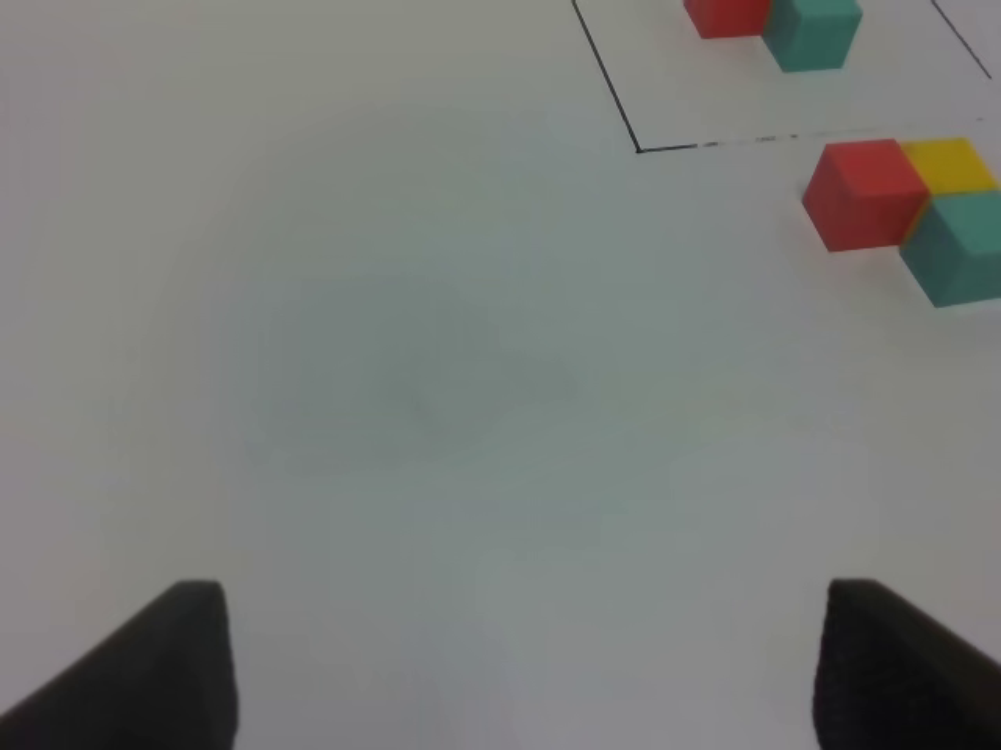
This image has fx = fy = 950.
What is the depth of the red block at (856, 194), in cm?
47.5
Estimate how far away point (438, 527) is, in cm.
39.3
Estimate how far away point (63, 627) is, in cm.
36.3
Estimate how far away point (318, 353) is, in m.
0.45
